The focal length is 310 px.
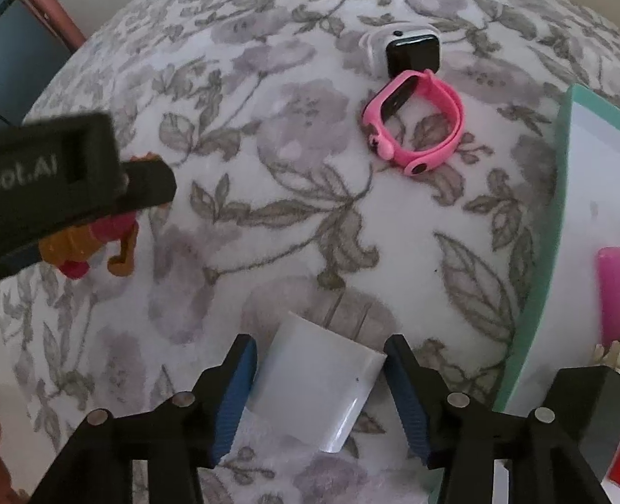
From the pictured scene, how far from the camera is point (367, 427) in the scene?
110 millimetres

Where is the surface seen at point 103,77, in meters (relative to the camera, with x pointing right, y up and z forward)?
(-0.271, 0.231, 0.283)

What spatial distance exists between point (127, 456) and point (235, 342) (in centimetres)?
6.1

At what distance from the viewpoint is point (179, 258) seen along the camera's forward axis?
156 mm

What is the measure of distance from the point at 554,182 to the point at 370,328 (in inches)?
4.94

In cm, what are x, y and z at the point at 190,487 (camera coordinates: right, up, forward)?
(-2.4, -4.7, 4.4)

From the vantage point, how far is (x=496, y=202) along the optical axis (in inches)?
4.99

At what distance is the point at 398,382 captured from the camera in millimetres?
94

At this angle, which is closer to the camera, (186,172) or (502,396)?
(502,396)

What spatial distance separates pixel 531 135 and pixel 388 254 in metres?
0.115

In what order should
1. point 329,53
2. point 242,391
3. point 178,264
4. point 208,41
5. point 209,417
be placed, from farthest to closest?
point 208,41
point 329,53
point 178,264
point 242,391
point 209,417

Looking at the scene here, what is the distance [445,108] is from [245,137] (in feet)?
0.382

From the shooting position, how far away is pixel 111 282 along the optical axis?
165 mm

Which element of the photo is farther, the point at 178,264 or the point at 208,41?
the point at 208,41

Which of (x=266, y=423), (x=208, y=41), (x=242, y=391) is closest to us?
(x=242, y=391)

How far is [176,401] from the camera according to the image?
7.1 centimetres

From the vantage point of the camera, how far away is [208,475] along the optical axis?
0.116 m

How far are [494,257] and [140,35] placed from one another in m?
0.486

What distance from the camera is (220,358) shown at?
134 millimetres

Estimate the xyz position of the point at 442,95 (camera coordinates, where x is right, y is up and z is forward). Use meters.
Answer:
(0.070, 0.085, 0.138)

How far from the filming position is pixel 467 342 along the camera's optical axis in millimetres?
112

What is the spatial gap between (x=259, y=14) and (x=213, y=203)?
0.195m

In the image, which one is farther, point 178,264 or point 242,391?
point 178,264
